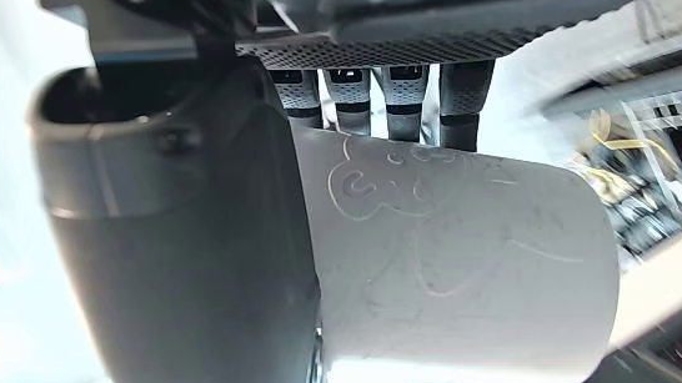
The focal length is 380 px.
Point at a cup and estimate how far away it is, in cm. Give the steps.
Location: (465, 243)
Endpoints: (433, 376), (466, 153)
Size in pixels = √((466 - 433)² + (376 - 153)²) = 225 px
Real size ≈ 5.4 cm
Depth = focal length × real size / size in pixels = 380 × 5.4 / 225 = 9.1 cm
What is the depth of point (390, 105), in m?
0.134
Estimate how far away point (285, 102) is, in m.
0.125
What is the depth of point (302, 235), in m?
0.069
